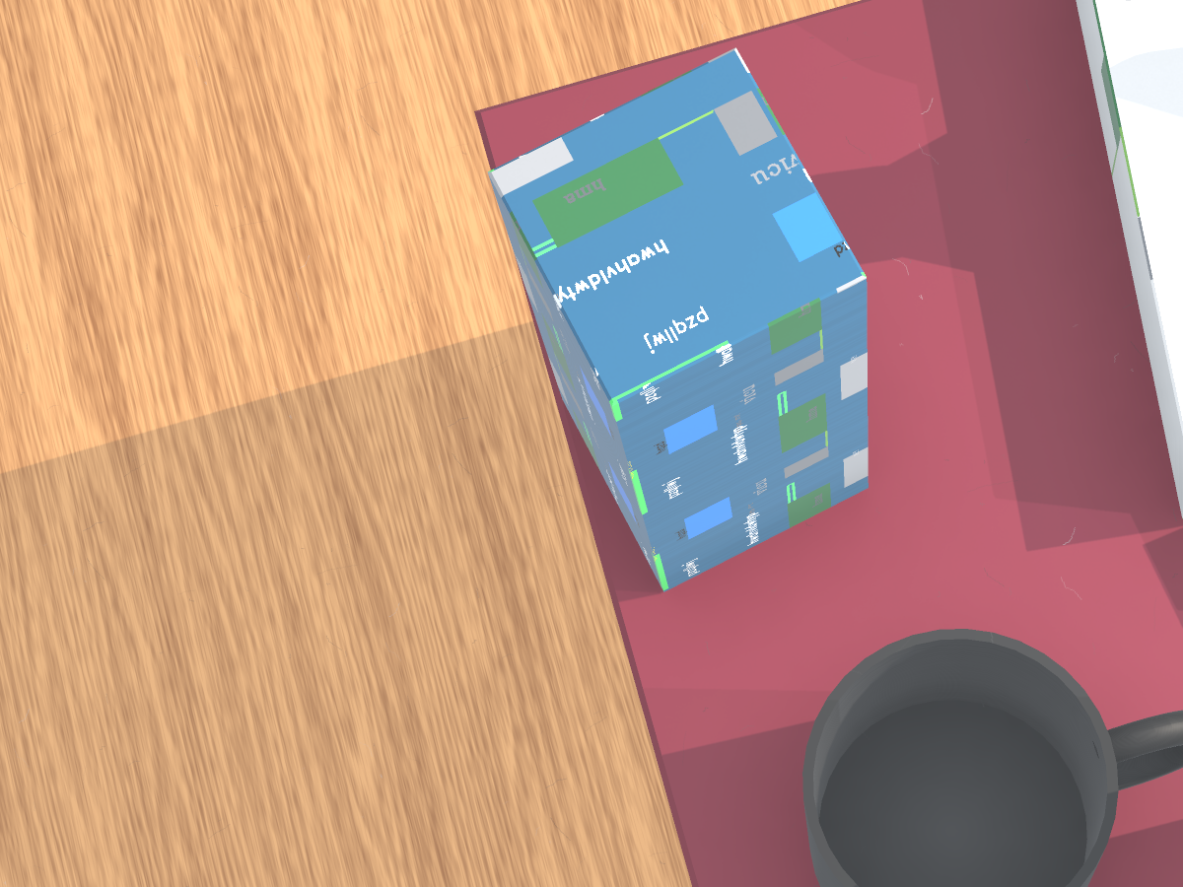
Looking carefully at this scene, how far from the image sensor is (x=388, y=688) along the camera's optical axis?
69.26 inches

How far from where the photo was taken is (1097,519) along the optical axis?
3.175 ft

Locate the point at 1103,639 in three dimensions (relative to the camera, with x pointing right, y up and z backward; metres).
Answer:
(0.159, -0.061, -0.957)

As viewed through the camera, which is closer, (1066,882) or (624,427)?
(624,427)

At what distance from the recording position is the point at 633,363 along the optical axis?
78.3 centimetres

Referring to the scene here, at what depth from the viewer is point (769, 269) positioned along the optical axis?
0.786m

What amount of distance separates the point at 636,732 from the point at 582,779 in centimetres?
4.0

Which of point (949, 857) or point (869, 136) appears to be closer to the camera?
point (949, 857)

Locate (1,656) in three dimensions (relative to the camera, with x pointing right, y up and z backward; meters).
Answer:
(-0.343, -0.124, -1.785)

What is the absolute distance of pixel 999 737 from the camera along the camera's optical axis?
94.7cm

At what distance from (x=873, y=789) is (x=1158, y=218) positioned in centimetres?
19.8

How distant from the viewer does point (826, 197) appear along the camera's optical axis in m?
1.006

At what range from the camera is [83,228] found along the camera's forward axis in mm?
1856

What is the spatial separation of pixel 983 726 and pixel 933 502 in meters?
0.075

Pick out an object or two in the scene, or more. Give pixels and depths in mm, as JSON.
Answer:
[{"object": "box", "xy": [696, 315], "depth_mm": 785}]

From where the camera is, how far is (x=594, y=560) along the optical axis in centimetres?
177.0

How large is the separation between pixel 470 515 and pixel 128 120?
0.332 m

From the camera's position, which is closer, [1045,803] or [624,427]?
[624,427]
